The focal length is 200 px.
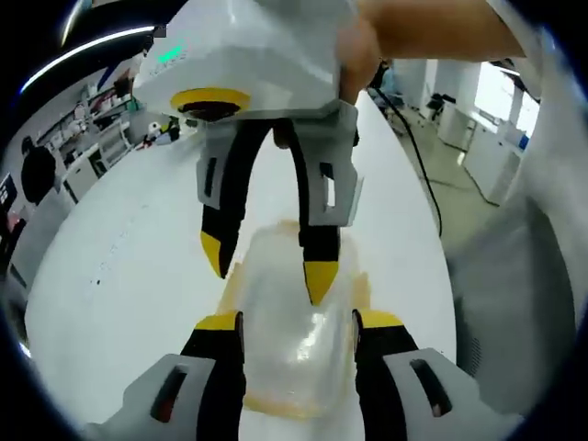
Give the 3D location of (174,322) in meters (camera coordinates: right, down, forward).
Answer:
(-0.161, 0.130, 0.187)

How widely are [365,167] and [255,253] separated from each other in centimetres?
30.7

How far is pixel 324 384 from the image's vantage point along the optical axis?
0.481ft

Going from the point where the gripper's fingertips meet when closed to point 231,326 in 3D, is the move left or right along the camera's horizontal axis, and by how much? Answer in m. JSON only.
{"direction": "left", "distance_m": 0.031}

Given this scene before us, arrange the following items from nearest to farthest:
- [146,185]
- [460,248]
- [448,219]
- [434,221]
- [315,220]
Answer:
1. [315,220]
2. [460,248]
3. [434,221]
4. [146,185]
5. [448,219]

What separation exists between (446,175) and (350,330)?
8.145 ft

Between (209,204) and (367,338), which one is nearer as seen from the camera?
(367,338)

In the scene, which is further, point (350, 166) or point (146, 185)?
point (146, 185)

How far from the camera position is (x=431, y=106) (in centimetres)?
277.2

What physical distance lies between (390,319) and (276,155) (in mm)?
439

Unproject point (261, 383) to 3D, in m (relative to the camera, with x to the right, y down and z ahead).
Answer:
(-0.039, 0.170, 0.147)

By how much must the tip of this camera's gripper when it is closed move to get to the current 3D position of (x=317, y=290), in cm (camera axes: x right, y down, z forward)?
(1.5, -0.3, 0.3)

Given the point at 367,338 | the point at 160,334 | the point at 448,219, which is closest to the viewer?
the point at 367,338

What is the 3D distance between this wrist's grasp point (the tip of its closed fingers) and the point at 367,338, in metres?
0.06

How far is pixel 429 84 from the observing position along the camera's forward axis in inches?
106.83

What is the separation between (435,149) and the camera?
233.7cm

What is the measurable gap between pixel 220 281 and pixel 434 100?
444.8cm

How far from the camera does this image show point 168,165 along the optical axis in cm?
47.0

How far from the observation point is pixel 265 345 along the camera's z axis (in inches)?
7.03

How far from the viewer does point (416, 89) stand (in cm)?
315.7

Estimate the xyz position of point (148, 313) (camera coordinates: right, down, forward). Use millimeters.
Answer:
(-212, 131, 188)

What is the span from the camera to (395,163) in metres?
0.43

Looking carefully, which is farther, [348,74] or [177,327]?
[177,327]

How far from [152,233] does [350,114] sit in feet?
1.23

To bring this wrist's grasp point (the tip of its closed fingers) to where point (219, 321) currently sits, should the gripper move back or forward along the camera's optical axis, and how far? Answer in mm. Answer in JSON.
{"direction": "back", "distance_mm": 40}

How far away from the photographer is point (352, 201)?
0.331ft

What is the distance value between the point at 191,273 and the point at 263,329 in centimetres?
13.0
